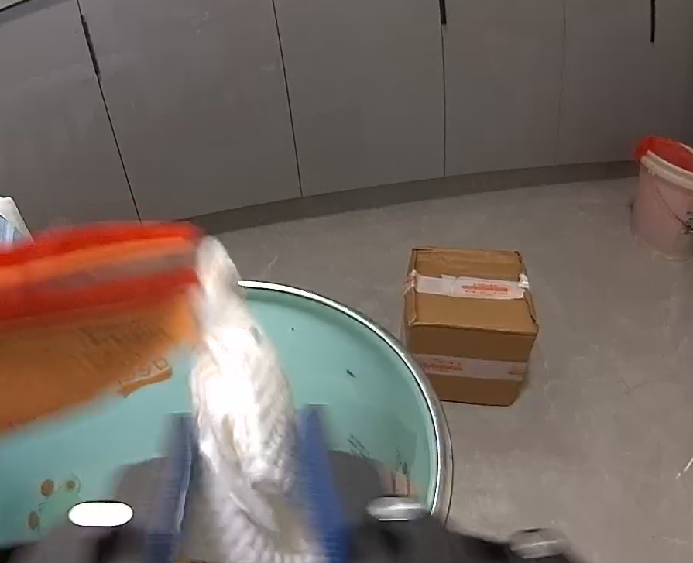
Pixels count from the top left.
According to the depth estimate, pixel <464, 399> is 784mm from the camera.
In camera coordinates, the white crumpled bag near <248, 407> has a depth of 108mm.
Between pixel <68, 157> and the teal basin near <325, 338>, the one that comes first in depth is the teal basin near <325, 338>.
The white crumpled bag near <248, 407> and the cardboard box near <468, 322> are 631mm apart.
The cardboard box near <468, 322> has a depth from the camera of 703mm.
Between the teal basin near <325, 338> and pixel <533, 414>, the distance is 661mm.
